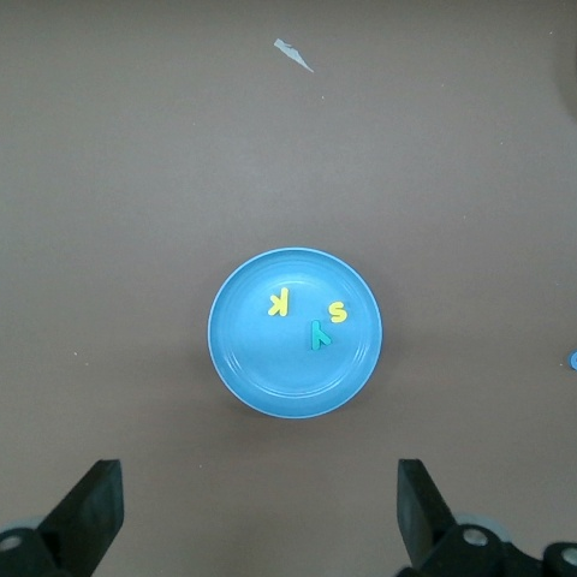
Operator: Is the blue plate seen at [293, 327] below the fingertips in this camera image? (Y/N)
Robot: N.
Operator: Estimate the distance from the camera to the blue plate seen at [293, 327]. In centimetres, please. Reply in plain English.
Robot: It's 54.7 cm away.
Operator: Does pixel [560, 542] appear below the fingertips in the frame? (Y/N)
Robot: Y.
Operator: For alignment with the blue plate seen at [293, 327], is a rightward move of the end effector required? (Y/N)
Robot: Y
